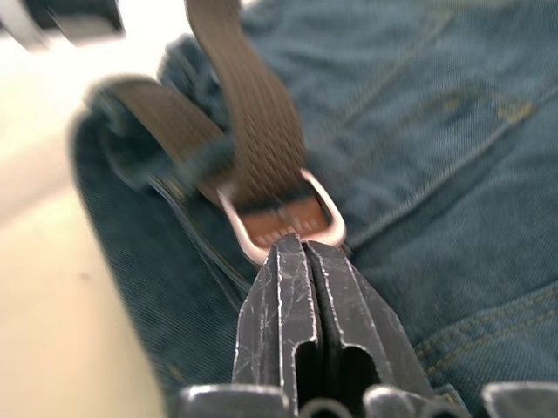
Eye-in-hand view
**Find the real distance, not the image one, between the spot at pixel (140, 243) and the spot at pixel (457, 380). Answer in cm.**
approx. 13.5 centimeters

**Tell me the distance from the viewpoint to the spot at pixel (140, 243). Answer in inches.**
approx. 6.2 inches

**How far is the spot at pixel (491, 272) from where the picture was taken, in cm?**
approx. 12.9 centimeters

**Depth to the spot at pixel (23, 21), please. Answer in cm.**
approx. 15.1 centimeters

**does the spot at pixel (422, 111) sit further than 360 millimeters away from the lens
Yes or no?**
no

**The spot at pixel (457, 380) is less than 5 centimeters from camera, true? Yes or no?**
no

